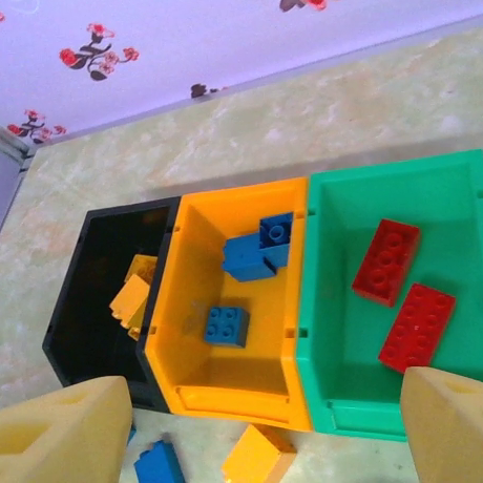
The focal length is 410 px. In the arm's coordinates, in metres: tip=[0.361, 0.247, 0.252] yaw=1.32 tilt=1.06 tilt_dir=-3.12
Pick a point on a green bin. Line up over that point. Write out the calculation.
Green bin: at (391, 415)
Where the gripper would land: (418, 451)
Gap right in the image ≈ -0.007 m
Gap up in the image ≈ 0.018 m
Image right, in the arm's axes = (cos(yaw), sin(yaw)) = (cos(1.32), sin(1.32)) = (0.248, 0.969)
Image up, in the arm's axes = (-sin(yaw), cos(yaw)) = (-0.969, 0.248)
Move = gap right × image right + gap up × image up = -0.007 × (0.248, 0.969) + 0.018 × (-0.969, 0.248) = (-0.019, -0.002) m
Goal = tip + move = (0.361, 0.247) + (-0.019, -0.002) = (0.342, 0.245) m
Distance to move = √((-0.019)² + (-0.002)²) = 0.019 m
Lined up before the move (within 0.02 m)? 0.019 < 0.02, so yes
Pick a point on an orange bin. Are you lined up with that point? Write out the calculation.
Orange bin: at (233, 404)
Where the gripper would land: (418, 451)
Gap right in the image ≈ -0.120 m
Gap up in the image ≈ 0.035 m
Image right, in the arm's axes = (cos(yaw), sin(yaw)) = (cos(1.32), sin(1.32)) = (0.248, 0.969)
Image up, in the arm's axes = (-sin(yaw), cos(yaw)) = (-0.969, 0.248)
Move = gap right × image right + gap up × image up = -0.120 × (0.248, 0.969) + 0.035 × (-0.969, 0.248) = (-0.064, -0.108) m
Goal = tip + move = (0.361, 0.247) + (-0.064, -0.108) = (0.297, 0.139) m
Distance to move = √((-0.064)² + (-0.108)²) = 0.126 m
Lined up (within 0.02 m)? 0.126 ≥ 0.02, so no
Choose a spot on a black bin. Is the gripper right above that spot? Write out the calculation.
Black bin: at (65, 331)
Where the gripper would land: (418, 451)
Gap right in the image ≈ -0.281 m
Gap up in the image ≈ 0.108 m
Image right, in the arm's axes = (cos(yaw), sin(yaw)) = (cos(1.32), sin(1.32)) = (0.248, 0.969)
Image up, in the arm's axes = (-sin(yaw), cos(yaw)) = (-0.969, 0.248)
Move = gap right × image right + gap up × image up = -0.281 × (0.248, 0.969) + 0.108 × (-0.969, 0.248) = (-0.174, -0.246) m
Goal = tip + move = (0.361, 0.247) + (-0.174, -0.246) = (0.187, 0.001) m
Distance to move = √((-0.174)² + (-0.246)²) = 0.301 m
Lined up (within 0.02 m)? 0.301 ≥ 0.02, so no
